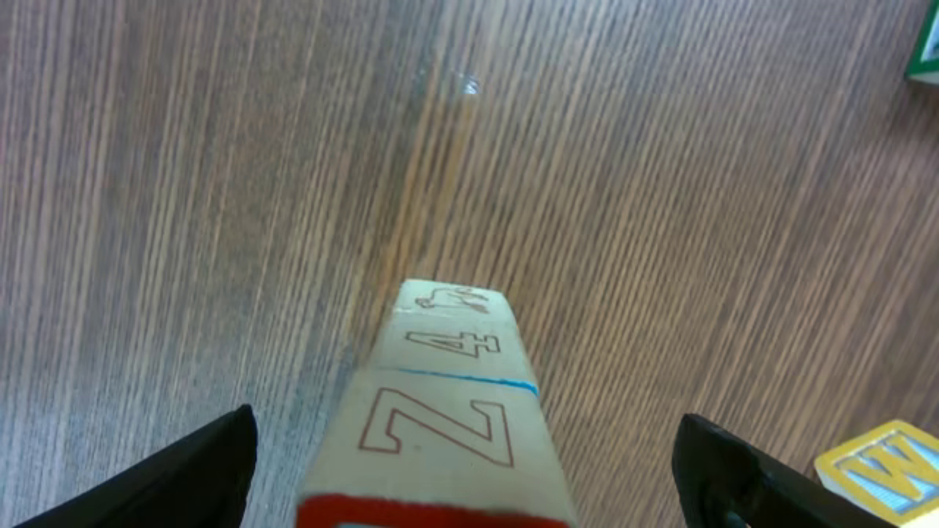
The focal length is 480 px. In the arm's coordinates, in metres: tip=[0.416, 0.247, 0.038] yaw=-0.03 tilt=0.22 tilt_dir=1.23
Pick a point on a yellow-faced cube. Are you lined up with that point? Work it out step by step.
Yellow-faced cube: at (878, 470)
Spot straight below the gripper: (454, 345)
Offset right in the image ≈ 0.123 m
Offset up in the image ≈ -0.033 m
Image right, in the arm's axes = (cos(yaw), sin(yaw)) = (cos(-0.03), sin(-0.03)) = (1.000, -0.030)
Image up, in the arm's axes = (-sin(yaw), cos(yaw)) = (0.030, 1.000)
Move = offset right · image right + offset up · image up = 0.123 · (1.000, -0.030) + (-0.033) · (0.030, 1.000) = (0.122, -0.037) m
Target = tip + move = (0.416, 0.247) + (0.122, -0.037) = (0.538, 0.210) m
Length of the move = √(0.122² + (-0.037)²) = 0.127 m
Lined up (within 0.02 m)? 0.127 ≥ 0.02, so no
